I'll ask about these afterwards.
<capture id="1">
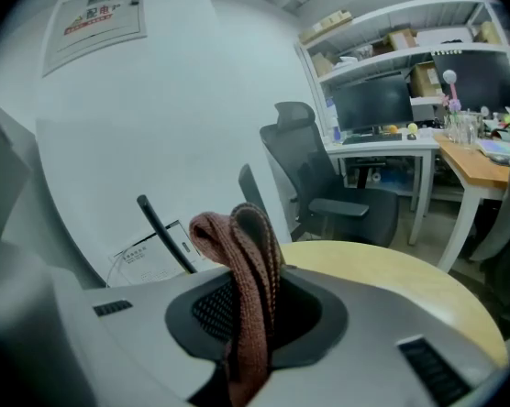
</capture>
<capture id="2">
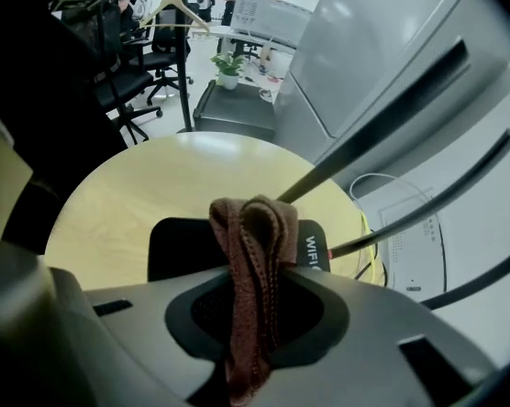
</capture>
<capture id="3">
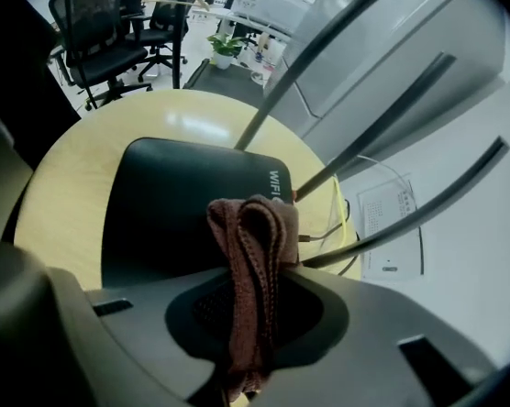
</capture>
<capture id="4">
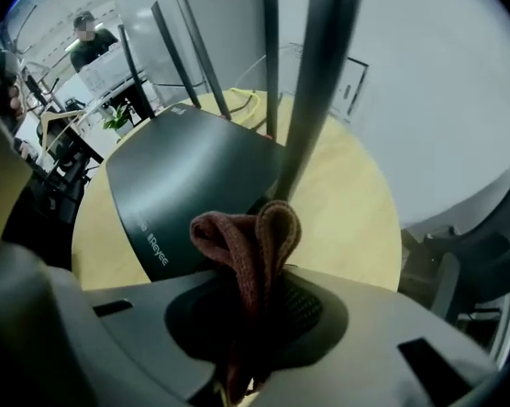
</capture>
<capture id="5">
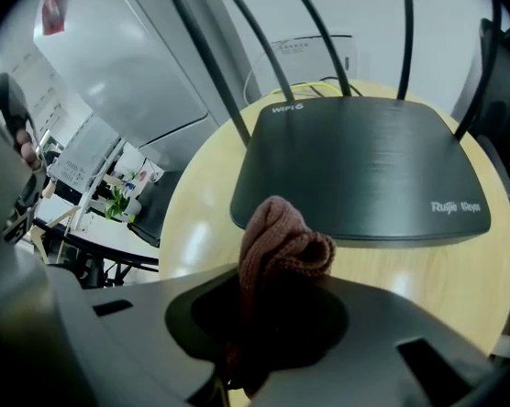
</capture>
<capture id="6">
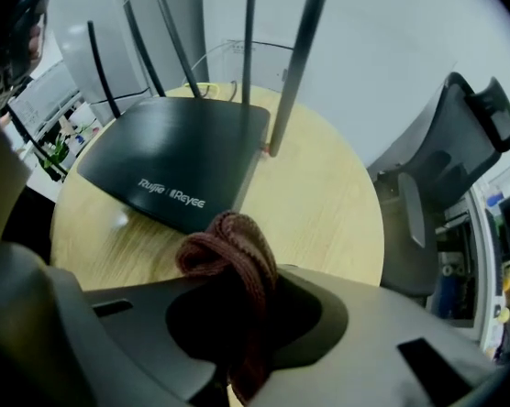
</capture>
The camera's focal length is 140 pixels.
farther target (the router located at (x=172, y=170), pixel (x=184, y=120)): pixel (x=184, y=120)
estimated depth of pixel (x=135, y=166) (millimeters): 114
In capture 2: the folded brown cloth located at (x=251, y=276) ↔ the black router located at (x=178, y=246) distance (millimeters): 66
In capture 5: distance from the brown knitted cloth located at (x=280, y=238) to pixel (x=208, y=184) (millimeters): 153
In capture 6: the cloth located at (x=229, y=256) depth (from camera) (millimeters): 83
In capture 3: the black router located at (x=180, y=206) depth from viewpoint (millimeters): 118
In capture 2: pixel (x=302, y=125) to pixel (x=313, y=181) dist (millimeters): 468
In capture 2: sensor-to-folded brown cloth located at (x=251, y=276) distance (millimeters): 87
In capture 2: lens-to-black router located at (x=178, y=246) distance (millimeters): 106
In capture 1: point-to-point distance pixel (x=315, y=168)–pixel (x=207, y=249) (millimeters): 865
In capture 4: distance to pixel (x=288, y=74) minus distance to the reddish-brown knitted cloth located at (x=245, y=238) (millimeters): 319
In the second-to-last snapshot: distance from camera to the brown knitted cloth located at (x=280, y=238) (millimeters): 84
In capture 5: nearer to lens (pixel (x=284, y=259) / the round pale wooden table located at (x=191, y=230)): pixel (x=284, y=259)
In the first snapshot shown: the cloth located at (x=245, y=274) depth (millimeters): 84
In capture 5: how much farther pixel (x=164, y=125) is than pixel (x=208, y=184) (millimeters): 228
